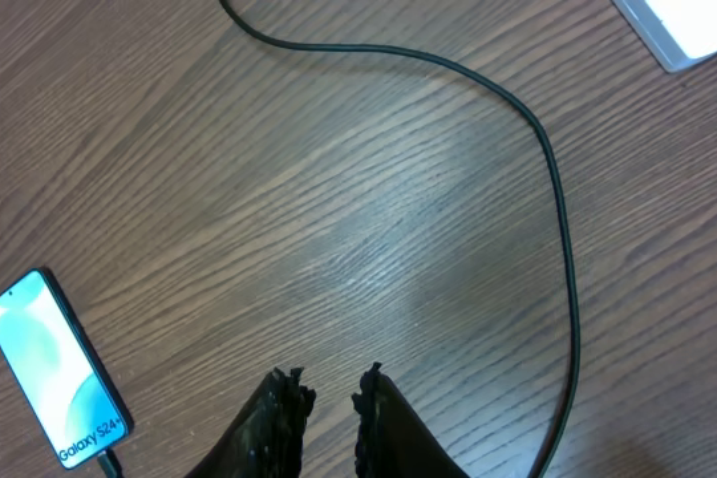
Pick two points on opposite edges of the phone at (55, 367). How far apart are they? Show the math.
True span ≈ 15.6 cm
Endpoints: (11, 286), (101, 450)
Apparent span = √((101 - 11)² + (450 - 286)²) = 187 px
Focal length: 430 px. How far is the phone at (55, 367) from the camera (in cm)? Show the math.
Distance from the camera = focal length × true span / apparent span = 430 × 15.6 / 187 = 35.9 cm
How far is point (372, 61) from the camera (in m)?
0.300
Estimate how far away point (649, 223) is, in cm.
26.7
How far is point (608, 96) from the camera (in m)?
0.270
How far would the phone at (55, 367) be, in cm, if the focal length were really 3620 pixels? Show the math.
Distance from the camera = focal length × true span / apparent span = 3620 × 15.6 / 187 = 302.0 cm
